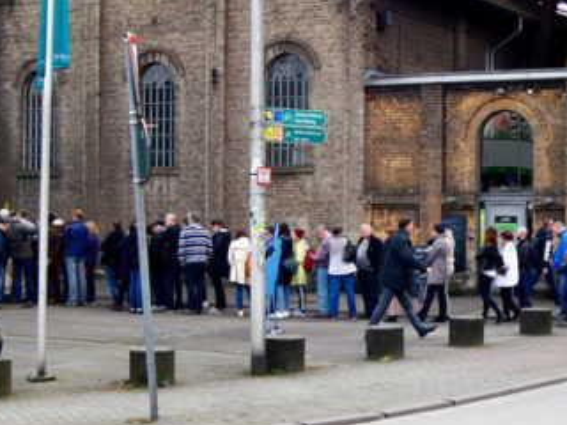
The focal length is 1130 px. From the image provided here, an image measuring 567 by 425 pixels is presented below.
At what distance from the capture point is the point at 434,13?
28.3m

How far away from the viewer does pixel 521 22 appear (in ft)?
103

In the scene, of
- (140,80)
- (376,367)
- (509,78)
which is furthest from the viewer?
(140,80)

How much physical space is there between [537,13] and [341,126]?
10.0 metres

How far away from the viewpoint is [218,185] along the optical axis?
89.5 ft

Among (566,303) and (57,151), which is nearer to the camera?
(566,303)

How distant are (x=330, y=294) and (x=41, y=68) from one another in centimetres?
746

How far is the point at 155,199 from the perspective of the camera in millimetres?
28473

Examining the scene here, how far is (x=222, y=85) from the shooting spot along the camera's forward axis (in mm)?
27235

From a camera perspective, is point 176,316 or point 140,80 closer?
point 176,316

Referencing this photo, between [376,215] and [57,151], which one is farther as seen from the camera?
[57,151]

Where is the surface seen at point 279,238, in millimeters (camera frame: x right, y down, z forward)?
(-66, 435, 19313)

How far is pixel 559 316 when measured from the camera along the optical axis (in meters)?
19.6

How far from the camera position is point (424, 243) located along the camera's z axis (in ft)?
80.7

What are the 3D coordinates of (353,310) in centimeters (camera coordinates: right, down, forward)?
(124, 173, 1989)

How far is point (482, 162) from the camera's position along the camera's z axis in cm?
2418

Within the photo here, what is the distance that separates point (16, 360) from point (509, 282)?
8061 millimetres

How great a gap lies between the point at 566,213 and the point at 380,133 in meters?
4.62

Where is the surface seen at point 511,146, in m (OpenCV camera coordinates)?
(4.86, -1.42, 23.84)

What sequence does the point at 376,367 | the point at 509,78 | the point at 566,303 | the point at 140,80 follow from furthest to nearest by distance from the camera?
1. the point at 140,80
2. the point at 509,78
3. the point at 566,303
4. the point at 376,367

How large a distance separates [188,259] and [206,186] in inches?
275

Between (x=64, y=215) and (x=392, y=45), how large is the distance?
948cm

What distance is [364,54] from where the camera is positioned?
82.7 feet
